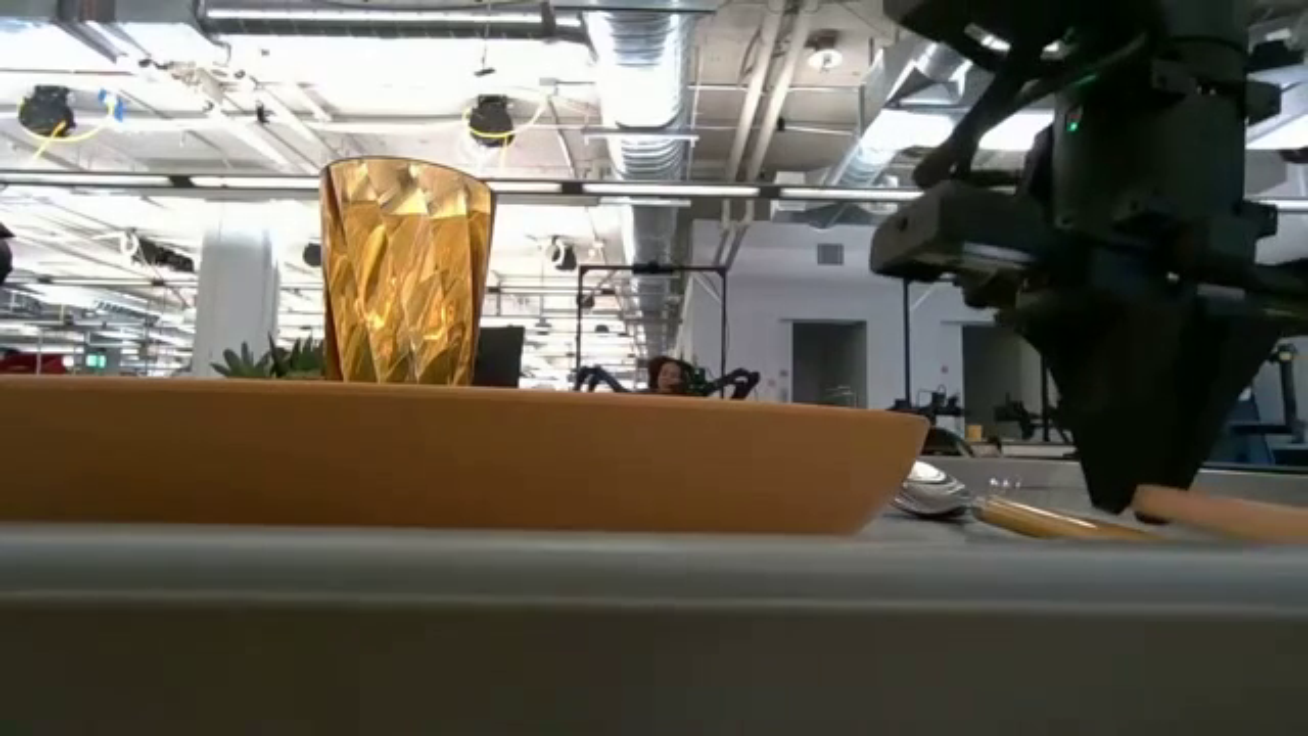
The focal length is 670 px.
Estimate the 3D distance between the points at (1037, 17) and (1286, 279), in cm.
12.4
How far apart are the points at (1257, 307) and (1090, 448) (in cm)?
6.4
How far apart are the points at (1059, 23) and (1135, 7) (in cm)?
3.2
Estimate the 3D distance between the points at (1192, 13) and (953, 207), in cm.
11.4
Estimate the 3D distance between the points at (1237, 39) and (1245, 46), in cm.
0.6
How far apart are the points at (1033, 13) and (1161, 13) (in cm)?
4.7
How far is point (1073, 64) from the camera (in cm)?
24.5
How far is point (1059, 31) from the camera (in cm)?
22.4
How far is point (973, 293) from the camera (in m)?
0.299
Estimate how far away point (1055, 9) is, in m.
0.215
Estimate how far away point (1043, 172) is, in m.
0.263
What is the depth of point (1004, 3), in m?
0.214
